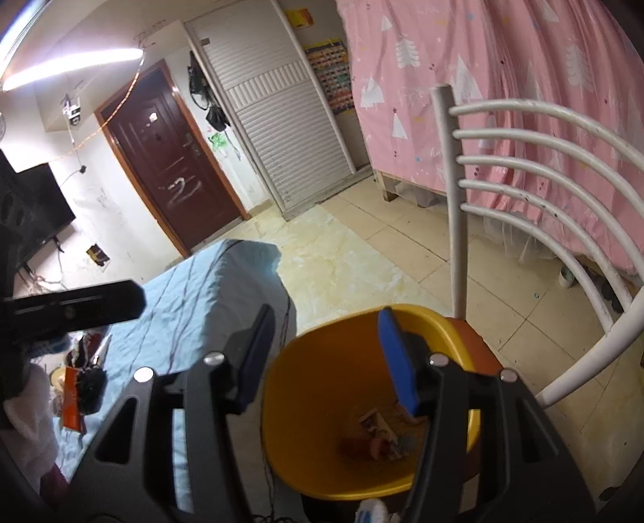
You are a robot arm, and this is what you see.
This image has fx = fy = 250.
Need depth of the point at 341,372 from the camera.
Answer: 343 mm.
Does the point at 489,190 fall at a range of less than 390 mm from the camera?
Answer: Yes.
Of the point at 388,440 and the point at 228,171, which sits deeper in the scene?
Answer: The point at 228,171.
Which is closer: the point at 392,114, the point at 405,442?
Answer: The point at 405,442.
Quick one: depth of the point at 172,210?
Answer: 2252 mm.
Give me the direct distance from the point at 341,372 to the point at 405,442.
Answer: 172 mm.
